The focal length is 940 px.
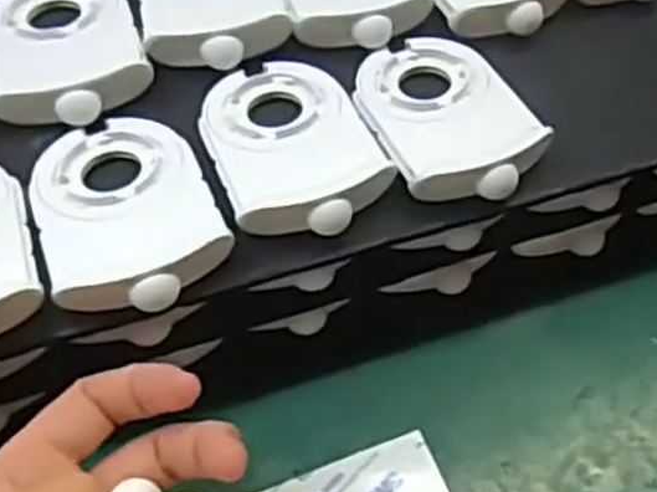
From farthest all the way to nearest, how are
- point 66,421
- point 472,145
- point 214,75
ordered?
point 214,75 > point 472,145 > point 66,421

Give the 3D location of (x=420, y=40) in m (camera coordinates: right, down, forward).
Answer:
(0.039, -0.086, 0.389)

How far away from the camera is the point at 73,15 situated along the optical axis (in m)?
0.410

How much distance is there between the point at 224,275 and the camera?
33.6 cm

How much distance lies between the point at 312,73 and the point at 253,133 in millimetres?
38

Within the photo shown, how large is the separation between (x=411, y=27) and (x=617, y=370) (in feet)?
0.543

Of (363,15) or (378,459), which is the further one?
(363,15)

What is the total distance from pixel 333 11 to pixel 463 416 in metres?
0.173

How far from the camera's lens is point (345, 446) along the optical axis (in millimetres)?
360

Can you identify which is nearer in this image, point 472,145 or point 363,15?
point 472,145

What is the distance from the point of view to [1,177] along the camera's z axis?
35.8 centimetres

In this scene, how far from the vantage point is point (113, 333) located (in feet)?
1.117

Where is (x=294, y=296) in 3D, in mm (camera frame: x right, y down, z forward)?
(-12, 19, 356)

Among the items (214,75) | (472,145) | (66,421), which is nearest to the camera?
(66,421)

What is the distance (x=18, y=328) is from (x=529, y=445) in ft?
0.607

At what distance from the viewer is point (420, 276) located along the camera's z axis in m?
0.379

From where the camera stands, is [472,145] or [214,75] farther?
[214,75]

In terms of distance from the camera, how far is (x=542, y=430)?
355 mm

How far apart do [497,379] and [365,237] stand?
0.080 metres

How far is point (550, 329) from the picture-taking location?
0.380 metres

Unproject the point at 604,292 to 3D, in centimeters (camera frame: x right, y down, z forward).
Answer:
(11.8, 2.0, 39.2)

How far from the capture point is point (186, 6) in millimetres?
404

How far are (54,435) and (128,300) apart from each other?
47mm
